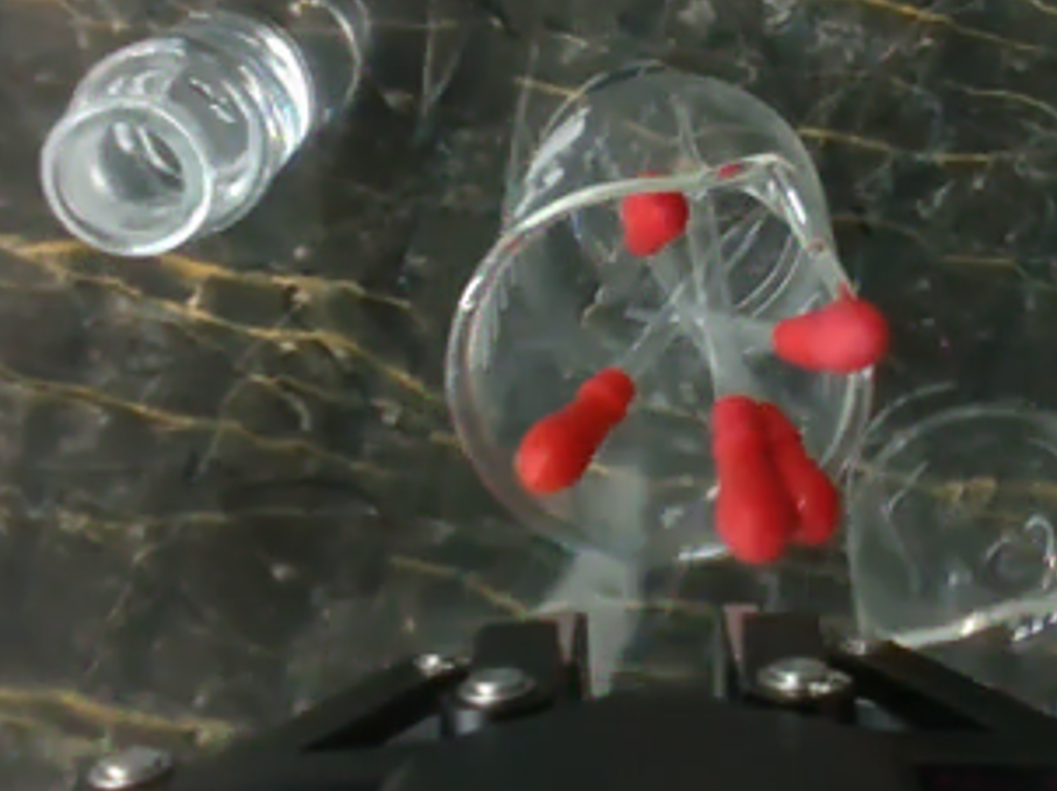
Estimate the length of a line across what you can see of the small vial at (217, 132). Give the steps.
Actual size ≈ 4.3 cm
Edges: (173, 34), (251, 206)
Size in the image = √((251 − 173)² + (206 − 34)²) = 189 px
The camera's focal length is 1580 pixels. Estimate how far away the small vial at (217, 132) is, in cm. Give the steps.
Depth = focal length × actual size / size in the image = 1580 × 4.3 / 189 = 35.9 cm
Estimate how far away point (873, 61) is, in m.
0.40
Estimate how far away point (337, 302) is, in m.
0.42
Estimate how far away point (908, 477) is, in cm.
43.5
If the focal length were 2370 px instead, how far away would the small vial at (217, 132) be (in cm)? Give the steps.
Depth = focal length × actual size / size in the image = 2370 × 4.3 / 189 = 53.9 cm
